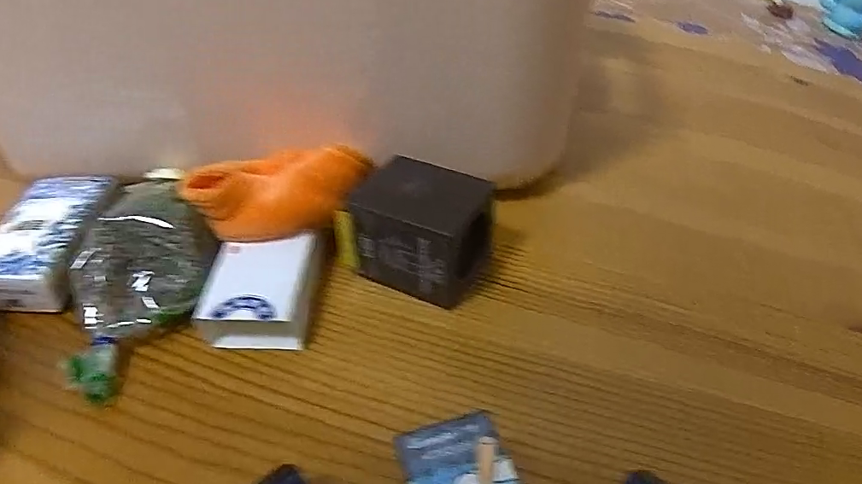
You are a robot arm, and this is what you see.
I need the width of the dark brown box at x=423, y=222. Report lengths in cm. Around 5 centimetres, I'd say.
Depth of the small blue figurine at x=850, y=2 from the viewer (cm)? Estimated at 41 centimetres.
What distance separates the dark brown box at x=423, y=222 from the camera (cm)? I'd estimate 18 centimetres.
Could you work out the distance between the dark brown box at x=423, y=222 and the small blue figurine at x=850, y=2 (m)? ~0.47 metres
